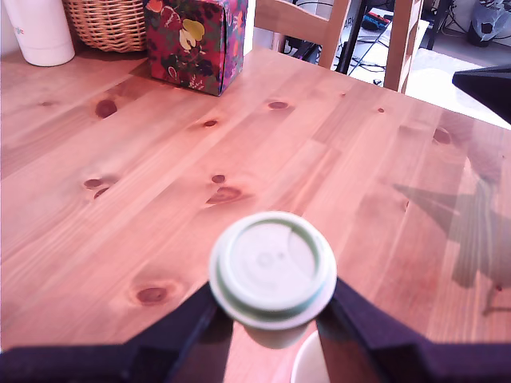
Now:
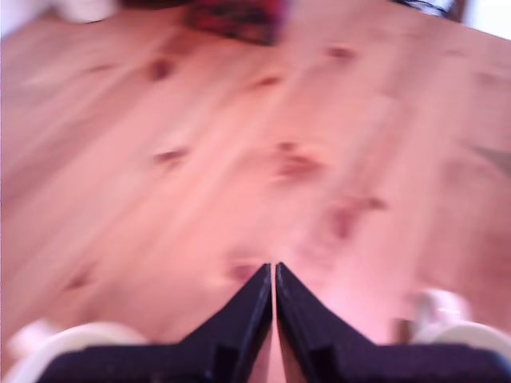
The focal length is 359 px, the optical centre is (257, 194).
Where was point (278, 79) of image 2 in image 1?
[219, 122]
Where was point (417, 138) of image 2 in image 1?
[344, 177]
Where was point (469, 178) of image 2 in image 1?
[390, 213]
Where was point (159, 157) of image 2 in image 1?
[86, 183]
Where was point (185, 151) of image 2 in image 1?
[115, 179]
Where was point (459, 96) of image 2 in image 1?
[384, 144]
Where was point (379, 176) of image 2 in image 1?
[306, 208]
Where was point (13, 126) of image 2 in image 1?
out of view
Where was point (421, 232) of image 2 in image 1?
[342, 259]
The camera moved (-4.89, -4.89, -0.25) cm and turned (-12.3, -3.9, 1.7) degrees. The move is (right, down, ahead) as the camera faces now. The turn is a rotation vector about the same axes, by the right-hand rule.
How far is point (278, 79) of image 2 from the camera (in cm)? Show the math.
Same point in image 1: (219, 122)
Lens distortion: small
With the camera's turn undone = (219, 122) rotated by (12.3, 3.9, -1.7) degrees = (238, 38)
Disparity in y = 38 - 79 = -41 px
Pixels from centre = 38 - 194 = -156 px
Depth = (focal length * move down - pixels from centre * move ahead) / disparity = (359 * (-4.89) - (-156) * (-0.25)) / (-41) = (-1755.51 - 39) / (-41) = -1794.51 / (-41) = 43.8 cm
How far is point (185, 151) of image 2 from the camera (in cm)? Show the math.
Same point in image 1: (115, 179)
Lens distortion: small
With the camera's turn undone = (115, 179) rotated by (12.3, 3.9, -1.7) degrees = (137, 105)
Disparity in x = 137 - 185 = -48 px
Pixels from centre = 137 - 257 = -120 px
Depth = (focal length * move right - pixels from centre * move ahead) / disparity = (359 * (-4.89) - (-120) * (-0.25)) / (-48) = (-1755.51 - 30) / (-48) = -1785.51 / (-48) = 37.2 cm
